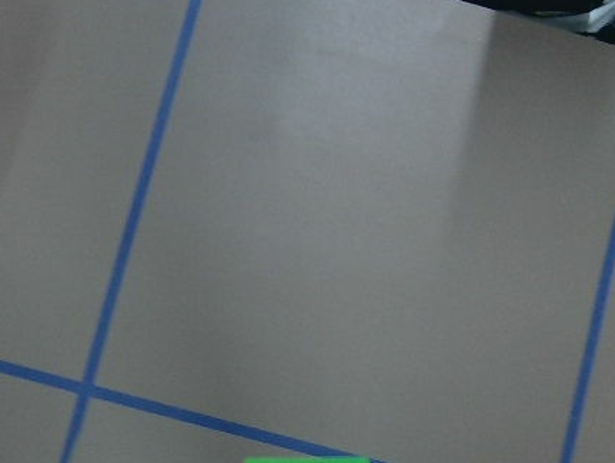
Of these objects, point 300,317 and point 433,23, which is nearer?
point 300,317

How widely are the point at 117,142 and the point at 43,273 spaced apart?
0.125 meters

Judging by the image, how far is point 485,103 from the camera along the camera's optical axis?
0.586 m

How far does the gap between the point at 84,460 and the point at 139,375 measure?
0.081 m

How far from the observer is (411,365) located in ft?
1.820

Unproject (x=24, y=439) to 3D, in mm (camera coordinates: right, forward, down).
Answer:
(-229, 514, 168)

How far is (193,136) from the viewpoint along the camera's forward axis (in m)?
0.555

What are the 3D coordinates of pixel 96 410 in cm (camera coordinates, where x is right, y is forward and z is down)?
(-17.2, 52.3, 14.6)

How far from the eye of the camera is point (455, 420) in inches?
21.80

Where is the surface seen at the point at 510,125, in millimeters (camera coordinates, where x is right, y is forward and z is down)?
(173, 586, -91)

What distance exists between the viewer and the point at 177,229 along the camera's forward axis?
546 millimetres

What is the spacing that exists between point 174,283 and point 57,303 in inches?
3.83

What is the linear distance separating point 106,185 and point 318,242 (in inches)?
7.26

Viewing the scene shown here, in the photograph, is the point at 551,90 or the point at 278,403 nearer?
the point at 278,403

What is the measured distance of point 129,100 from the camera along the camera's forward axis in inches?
21.75

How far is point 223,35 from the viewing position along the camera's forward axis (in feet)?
1.862

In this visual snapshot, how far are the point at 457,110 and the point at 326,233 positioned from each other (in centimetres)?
15.6

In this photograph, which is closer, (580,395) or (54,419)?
(54,419)

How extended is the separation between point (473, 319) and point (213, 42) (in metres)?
0.322

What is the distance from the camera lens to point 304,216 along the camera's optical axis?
21.98 inches

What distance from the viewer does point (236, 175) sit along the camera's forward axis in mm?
556
